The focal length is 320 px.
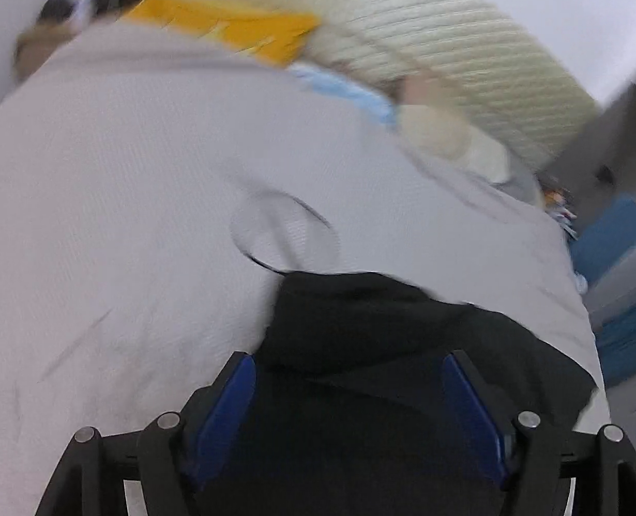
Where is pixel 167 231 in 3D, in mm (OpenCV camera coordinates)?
(-188, -34, 365)

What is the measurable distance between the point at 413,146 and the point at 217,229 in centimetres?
54.9

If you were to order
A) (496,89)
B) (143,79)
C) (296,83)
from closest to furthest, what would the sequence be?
(143,79), (296,83), (496,89)

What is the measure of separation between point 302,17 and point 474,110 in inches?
27.95

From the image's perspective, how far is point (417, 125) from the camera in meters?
0.827

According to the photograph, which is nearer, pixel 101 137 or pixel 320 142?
pixel 101 137

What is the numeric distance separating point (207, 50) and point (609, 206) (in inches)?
52.99

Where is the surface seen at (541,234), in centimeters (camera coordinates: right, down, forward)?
(65.3, -7.7, 76.8)

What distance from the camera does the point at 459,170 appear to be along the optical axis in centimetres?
75.6

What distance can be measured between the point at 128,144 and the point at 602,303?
6.778 feet

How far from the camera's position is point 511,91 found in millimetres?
912

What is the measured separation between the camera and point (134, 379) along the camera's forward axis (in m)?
0.261

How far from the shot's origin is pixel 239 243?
39.3 centimetres

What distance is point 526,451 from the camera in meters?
0.055

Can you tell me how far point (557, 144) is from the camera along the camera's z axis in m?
1.033

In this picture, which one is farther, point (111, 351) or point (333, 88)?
point (333, 88)

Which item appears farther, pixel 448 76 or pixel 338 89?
pixel 448 76

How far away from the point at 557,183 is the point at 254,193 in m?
1.455

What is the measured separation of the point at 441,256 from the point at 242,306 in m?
0.359

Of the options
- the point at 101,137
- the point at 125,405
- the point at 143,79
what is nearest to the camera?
the point at 125,405

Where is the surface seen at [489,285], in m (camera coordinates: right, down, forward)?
(0.326, 0.051, 0.545)

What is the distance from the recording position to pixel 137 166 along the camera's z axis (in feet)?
1.308

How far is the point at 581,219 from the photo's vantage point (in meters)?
1.186
